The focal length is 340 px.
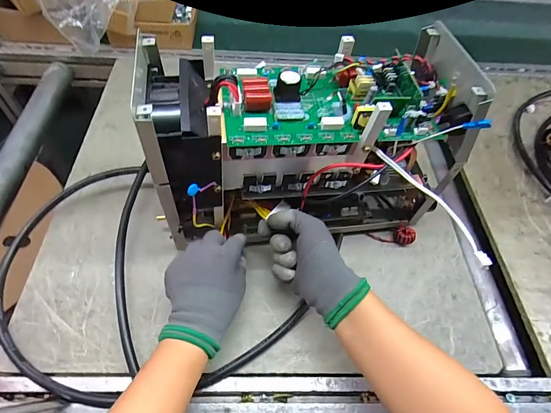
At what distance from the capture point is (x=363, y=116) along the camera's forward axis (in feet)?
1.15

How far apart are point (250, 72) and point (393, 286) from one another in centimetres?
33.3

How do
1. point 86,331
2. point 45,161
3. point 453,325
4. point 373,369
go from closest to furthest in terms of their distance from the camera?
point 373,369, point 86,331, point 453,325, point 45,161

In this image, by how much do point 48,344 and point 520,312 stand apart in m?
0.60

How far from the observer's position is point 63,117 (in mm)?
944

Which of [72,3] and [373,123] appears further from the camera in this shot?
[72,3]

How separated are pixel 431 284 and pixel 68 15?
2.540 ft

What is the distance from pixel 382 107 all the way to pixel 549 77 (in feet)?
2.28

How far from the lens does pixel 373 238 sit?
51.0cm

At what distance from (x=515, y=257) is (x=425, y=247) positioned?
127mm

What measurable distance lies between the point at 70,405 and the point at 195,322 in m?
0.16

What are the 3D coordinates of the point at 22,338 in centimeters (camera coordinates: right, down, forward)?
(-29.9, 15.6, 39.2)

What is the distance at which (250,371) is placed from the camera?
0.40 metres

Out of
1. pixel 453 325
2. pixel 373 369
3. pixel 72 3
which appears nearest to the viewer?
pixel 373 369

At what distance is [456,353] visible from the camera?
1.409ft

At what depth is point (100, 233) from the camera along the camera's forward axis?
481 millimetres

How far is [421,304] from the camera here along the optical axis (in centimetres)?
46.3

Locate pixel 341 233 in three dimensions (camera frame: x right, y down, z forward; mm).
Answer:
(95, 39, 501)

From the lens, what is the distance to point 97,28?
0.65 meters

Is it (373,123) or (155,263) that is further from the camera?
(155,263)

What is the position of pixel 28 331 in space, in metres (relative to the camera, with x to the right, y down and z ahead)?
(-0.295, 0.149, 0.397)

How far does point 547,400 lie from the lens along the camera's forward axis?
41.6 cm
